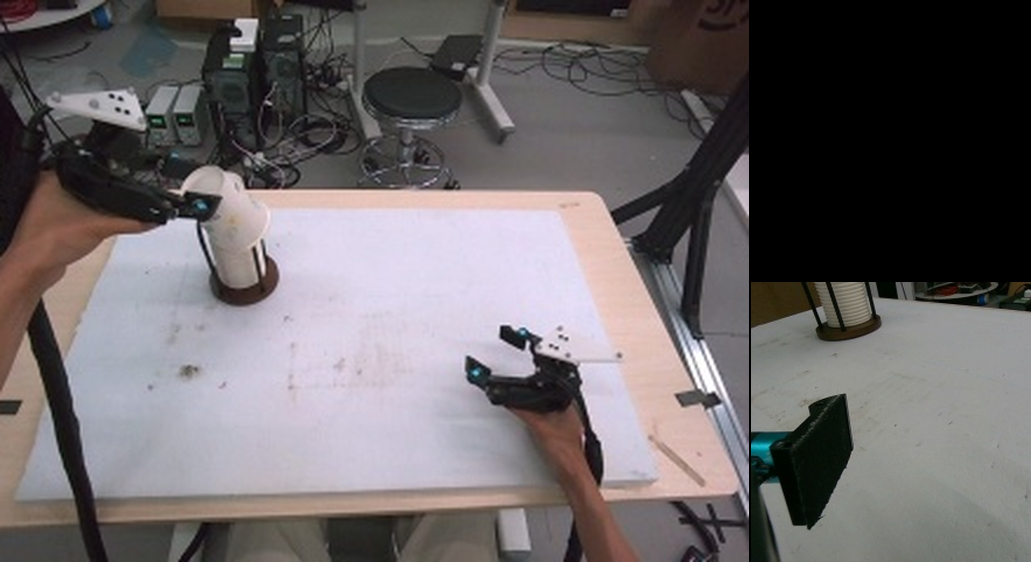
1. Taking 210 millimeters as the threshold, is the rack at x=847, y=301 beyond it from the camera?
A) No
B) Yes
B
2. Camera-to-spot at pixel x=845, y=365 range?
A) 322 millimeters
B) 75 millimeters
C) 155 millimeters
A
3. what is distance of the spot at pixel x=891, y=530 to the camera
A) 65 millimeters
B) 136 millimeters
C) 286 millimeters
B
4. What's the camera depth reading for the spot at pixel x=797, y=306?
A) 1579 millimeters
B) 430 millimeters
C) 1023 millimeters
D) 663 millimeters
A
5. Q: distance between the rack at x=847, y=301 and the spot at pixel x=845, y=365?
A) 197 millimeters
B) 85 millimeters
C) 130 millimeters
D) 56 millimeters
C
6. How much more remote from the camera is the spot at pixel x=886, y=429 than the spot at pixel x=951, y=541?
A) 147 millimeters
B) 492 millimeters
C) 81 millimeters
D) 269 millimeters
C
